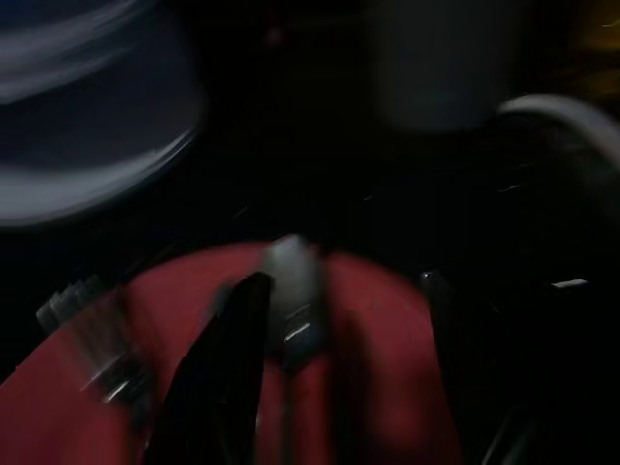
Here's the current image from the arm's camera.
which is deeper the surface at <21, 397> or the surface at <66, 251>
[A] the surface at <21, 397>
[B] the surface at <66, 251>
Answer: [B]
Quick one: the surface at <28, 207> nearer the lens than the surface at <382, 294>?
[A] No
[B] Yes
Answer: [A]
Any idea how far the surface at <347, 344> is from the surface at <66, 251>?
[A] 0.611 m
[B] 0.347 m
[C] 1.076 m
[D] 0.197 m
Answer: [D]
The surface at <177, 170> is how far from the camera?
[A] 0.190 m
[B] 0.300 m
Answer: [B]
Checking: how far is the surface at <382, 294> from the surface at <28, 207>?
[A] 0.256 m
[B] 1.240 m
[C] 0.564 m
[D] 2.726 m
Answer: [A]
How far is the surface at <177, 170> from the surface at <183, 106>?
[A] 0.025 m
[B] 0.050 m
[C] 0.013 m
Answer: [B]
